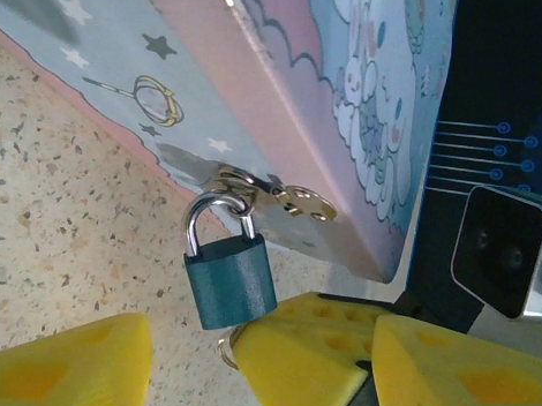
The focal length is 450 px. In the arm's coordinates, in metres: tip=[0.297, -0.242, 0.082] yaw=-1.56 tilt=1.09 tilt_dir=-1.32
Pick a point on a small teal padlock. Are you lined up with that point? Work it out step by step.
Small teal padlock: pixel (227, 270)
Where the gripper would land if lowered straight down: (41, 263)
Offset right in the picture: about 0.029 m
Offset up in the picture: about -0.005 m
Picture right, in the arm's axes = (cos(yaw), sin(yaw)) = (cos(-1.56), sin(-1.56)) = (0.011, -1.000)
Picture up, in the arm's axes = (-sin(yaw), cos(yaw)) = (1.000, 0.011)
Move = offset right * picture right + offset up * picture up = 0.029 * (0.011, -1.000) + (-0.005) * (1.000, 0.011) = (-0.005, -0.029) m
Target = tip + move = (0.297, -0.242) + (-0.005, -0.029) = (0.292, -0.271) m
Length of the move = sqrt((-0.005)^2 + (-0.029)^2) = 0.029 m
Lined up (within 0.02 m)? 0.029 >= 0.02, so no
